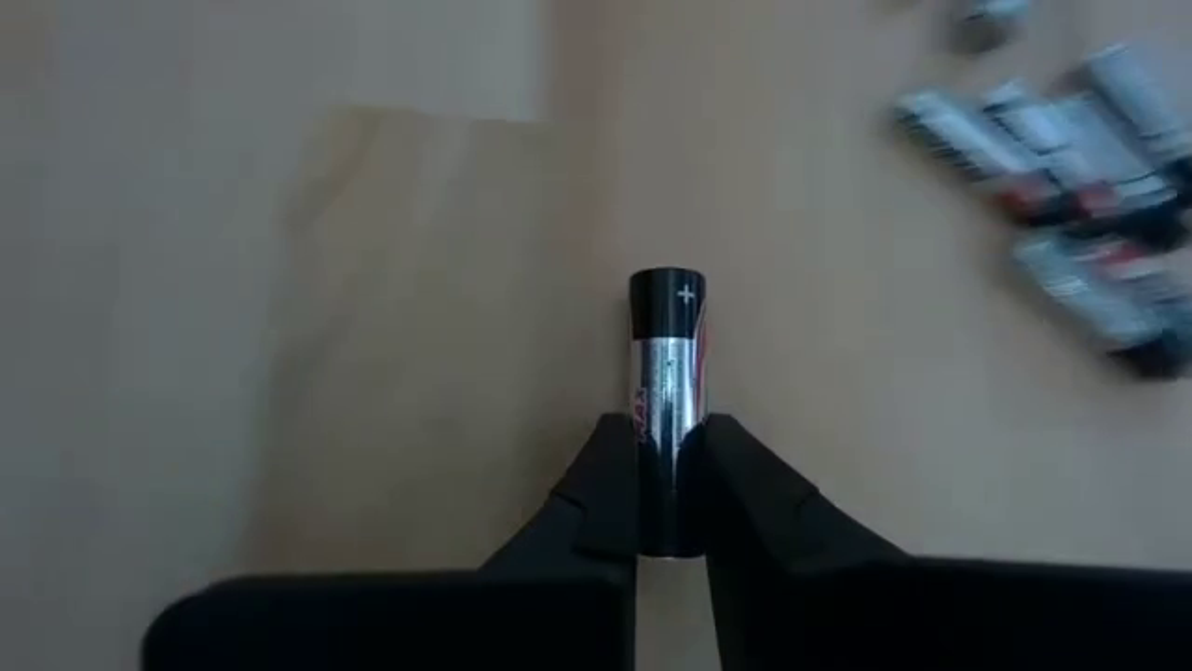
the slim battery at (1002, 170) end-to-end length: 42mm.
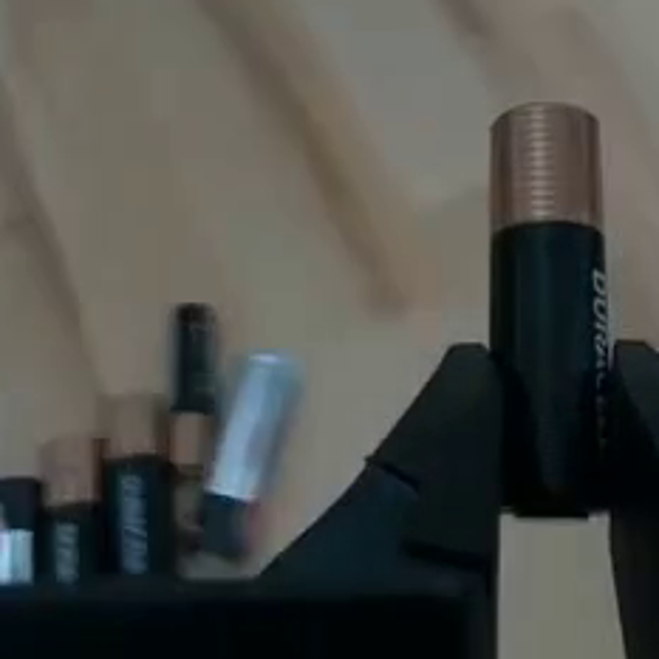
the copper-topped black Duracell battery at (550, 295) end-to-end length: 46mm.
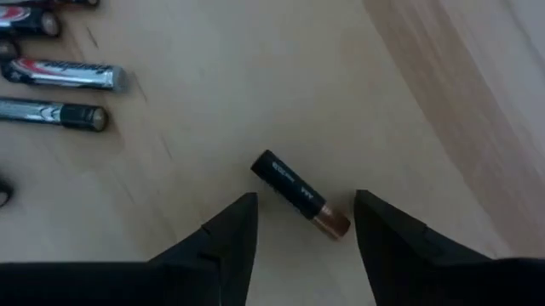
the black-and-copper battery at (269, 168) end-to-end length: 44mm.
